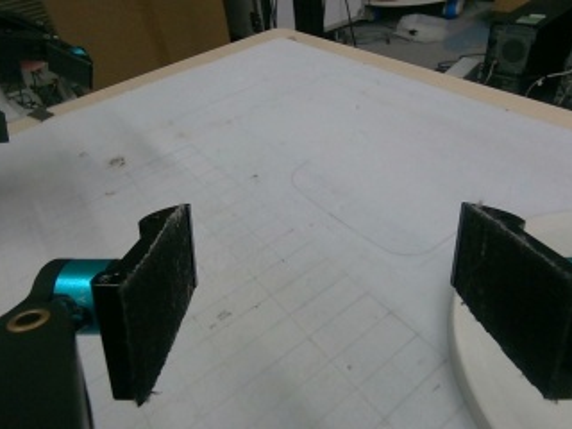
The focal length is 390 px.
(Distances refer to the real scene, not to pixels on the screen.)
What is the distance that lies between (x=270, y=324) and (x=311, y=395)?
0.164 feet

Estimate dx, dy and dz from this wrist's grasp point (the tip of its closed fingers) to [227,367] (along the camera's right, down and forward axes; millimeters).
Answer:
(-41, 80, 107)

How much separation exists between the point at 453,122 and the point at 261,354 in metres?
0.295

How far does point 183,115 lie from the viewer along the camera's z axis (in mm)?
467

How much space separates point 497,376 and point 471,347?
17 millimetres

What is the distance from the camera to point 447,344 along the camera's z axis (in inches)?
8.44

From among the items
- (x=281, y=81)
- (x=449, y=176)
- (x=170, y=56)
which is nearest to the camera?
(x=449, y=176)

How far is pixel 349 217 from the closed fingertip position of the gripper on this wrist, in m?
0.191

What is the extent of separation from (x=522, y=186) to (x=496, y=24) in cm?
142.4

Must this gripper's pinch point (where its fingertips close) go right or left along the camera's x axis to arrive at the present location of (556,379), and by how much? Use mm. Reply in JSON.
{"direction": "right", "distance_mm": 40}

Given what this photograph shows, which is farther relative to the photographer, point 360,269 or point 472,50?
point 472,50

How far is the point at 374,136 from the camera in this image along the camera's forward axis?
1.247ft

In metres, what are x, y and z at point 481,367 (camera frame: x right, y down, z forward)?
(0.097, 0.076, 0.192)

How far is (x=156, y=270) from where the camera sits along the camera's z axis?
0.078 meters

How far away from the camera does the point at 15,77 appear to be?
31.4cm

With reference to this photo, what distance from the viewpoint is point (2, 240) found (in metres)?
0.330

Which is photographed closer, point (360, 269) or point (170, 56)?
point (360, 269)

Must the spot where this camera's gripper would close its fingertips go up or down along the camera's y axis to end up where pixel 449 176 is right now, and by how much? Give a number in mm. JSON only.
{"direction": "up", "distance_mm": 38}

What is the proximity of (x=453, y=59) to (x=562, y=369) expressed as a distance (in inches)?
91.64

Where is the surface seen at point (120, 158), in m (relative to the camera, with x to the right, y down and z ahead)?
(-0.174, -0.059, 0.408)

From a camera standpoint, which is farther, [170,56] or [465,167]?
[170,56]

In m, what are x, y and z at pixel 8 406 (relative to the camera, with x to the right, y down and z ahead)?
(-0.032, 0.022, 0.045)

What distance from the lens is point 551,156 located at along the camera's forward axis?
0.324m

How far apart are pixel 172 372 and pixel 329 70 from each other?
425 mm

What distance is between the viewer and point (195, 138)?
421mm

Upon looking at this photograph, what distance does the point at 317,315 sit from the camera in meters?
0.238

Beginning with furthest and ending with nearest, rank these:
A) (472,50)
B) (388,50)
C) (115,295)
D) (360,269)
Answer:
(388,50)
(472,50)
(360,269)
(115,295)
